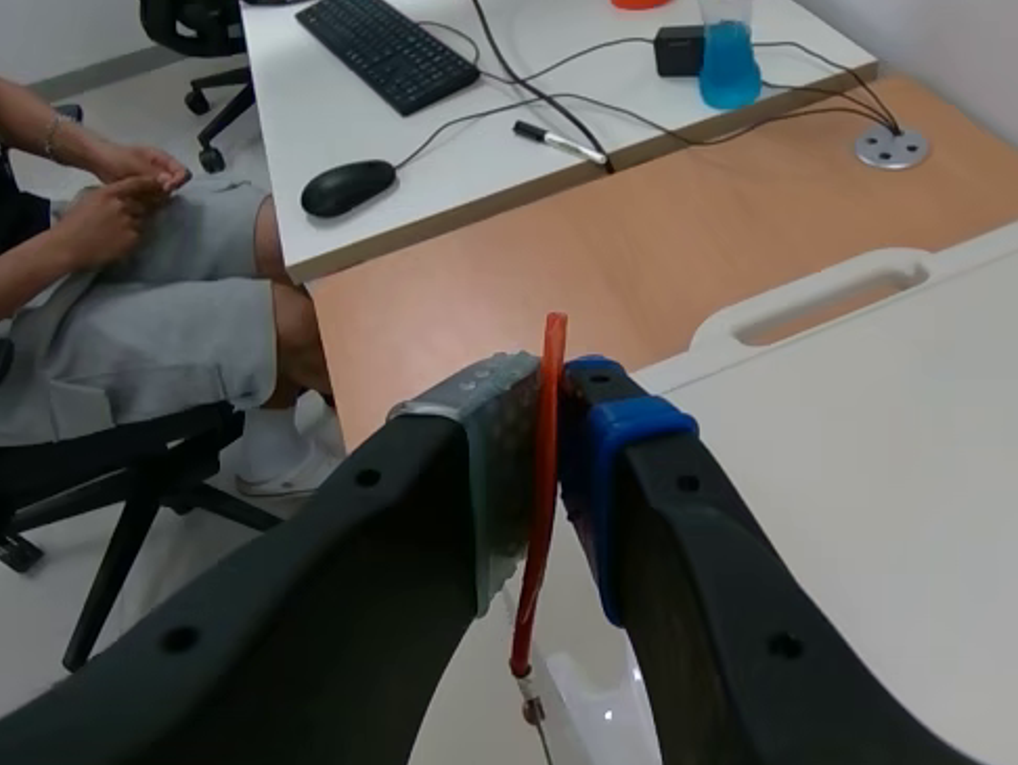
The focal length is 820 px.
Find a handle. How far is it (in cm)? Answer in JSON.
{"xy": [893, 267], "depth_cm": 42.1}
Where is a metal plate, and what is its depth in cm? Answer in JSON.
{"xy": [887, 151], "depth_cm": 82.6}
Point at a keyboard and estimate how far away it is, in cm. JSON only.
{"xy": [413, 70], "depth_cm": 102.4}
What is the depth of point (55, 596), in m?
1.495
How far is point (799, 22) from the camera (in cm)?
100.0
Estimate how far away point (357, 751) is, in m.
0.080
